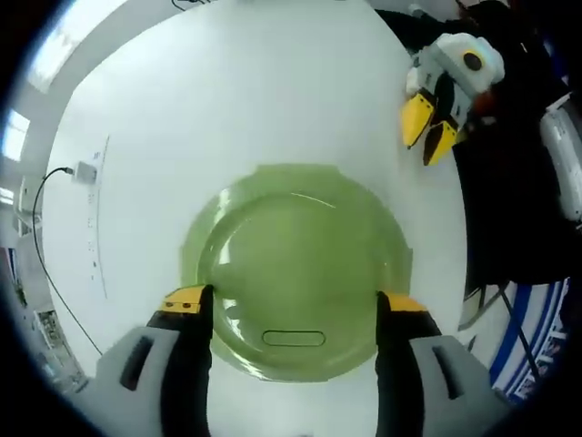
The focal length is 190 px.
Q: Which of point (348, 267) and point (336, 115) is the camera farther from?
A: point (336, 115)
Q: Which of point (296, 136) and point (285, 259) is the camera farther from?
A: point (296, 136)
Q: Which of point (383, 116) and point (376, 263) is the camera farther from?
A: point (383, 116)
